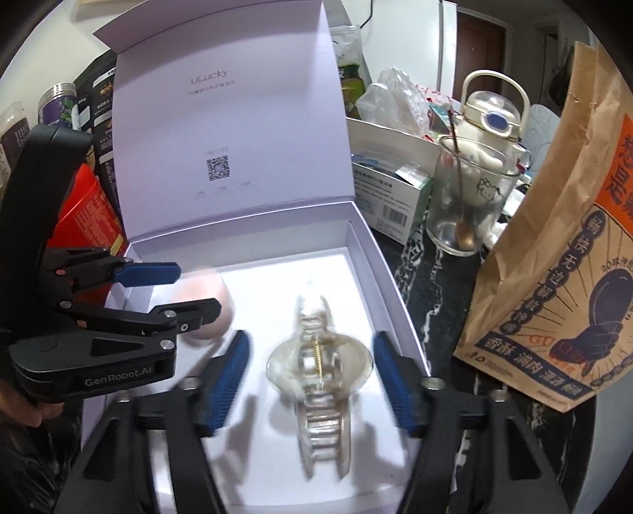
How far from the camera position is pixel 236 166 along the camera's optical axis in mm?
182

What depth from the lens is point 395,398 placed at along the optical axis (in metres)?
0.078

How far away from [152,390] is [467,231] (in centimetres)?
32.7

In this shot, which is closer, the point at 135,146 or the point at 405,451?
the point at 405,451

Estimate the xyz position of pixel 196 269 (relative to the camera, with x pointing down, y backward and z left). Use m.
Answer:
(0.000, -0.230, 0.118)

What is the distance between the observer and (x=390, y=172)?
0.692 ft

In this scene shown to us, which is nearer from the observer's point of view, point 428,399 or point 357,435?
point 428,399

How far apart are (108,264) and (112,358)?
0.096m

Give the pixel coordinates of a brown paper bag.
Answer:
(554, 277)

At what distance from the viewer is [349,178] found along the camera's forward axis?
196 millimetres

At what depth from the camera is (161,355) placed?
0.287 feet

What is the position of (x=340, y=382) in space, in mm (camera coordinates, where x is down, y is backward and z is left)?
(55, -109, -14)

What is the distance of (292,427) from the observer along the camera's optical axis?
13.9cm

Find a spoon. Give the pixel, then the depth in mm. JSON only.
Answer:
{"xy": [465, 234], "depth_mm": 211}

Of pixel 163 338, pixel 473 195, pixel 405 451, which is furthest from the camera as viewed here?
pixel 473 195

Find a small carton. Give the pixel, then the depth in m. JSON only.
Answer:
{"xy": [392, 198], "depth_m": 0.220}

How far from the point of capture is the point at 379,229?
10.04 inches

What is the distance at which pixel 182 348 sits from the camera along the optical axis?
0.588 feet

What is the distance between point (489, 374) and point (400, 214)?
0.555 feet

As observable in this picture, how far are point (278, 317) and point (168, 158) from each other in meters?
0.170

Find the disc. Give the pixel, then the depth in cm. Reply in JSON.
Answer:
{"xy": [225, 319], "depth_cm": 17.7}
